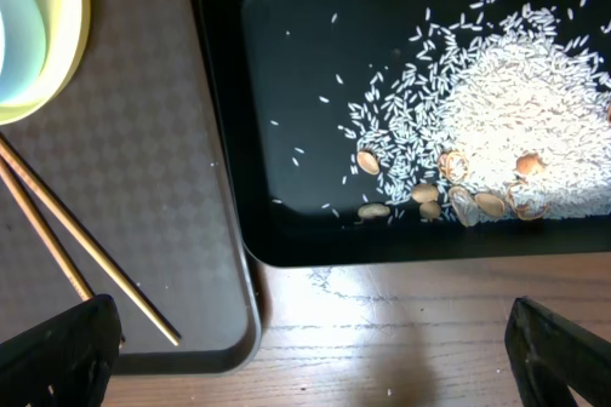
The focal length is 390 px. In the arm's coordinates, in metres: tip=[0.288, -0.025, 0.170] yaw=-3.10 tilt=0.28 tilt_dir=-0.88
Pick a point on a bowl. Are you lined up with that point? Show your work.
Bowl: pixel (62, 5)
Spot straight below the gripper: (353, 184)
Error right in the picture ≈ -0.205 m
Error up in the picture ≈ 0.120 m
Picture right, in the arm's axes = (cos(yaw), sin(yaw)) = (cos(-3.10), sin(-3.10)) = (-0.999, -0.042)
Picture up, in the arm's axes = (-sin(yaw), cos(yaw)) = (0.042, -0.999)
Move = error right · picture right + error up · picture up = -0.205 · (-0.999, -0.042) + 0.120 · (0.042, -0.999) = (0.210, -0.111) m
Goal = tip + move = (0.288, -0.025) + (0.210, -0.111) = (0.498, -0.136) m
Length of the move = √(0.210² + (-0.111)²) = 0.238 m
Lined up (within 0.02 m)? 0.238 ≥ 0.02, so no
